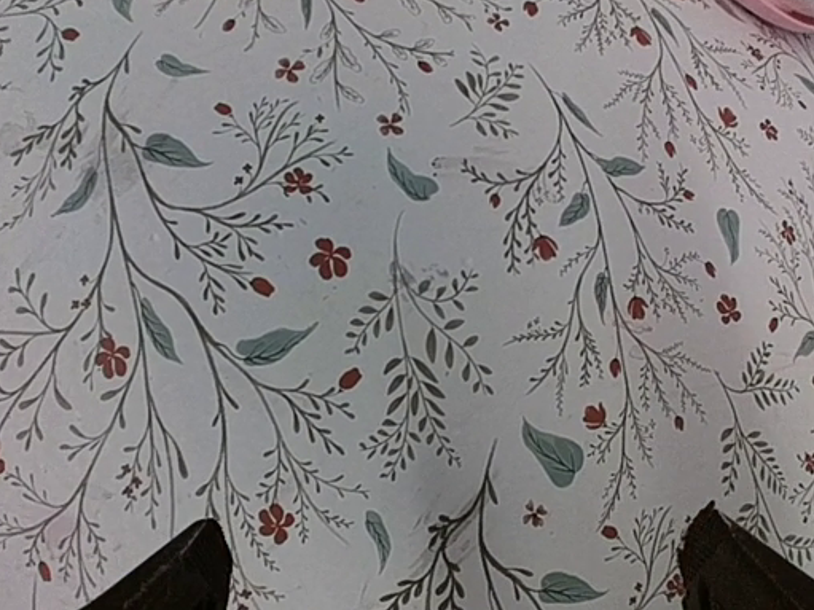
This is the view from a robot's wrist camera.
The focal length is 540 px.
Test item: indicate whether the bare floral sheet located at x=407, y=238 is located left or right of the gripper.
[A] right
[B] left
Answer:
[B] left
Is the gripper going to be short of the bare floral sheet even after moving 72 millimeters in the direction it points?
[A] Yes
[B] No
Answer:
[A] Yes
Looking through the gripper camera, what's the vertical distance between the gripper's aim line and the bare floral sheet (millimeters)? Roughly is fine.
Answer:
6 millimeters up
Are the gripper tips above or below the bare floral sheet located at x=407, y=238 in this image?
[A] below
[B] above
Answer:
[A] below
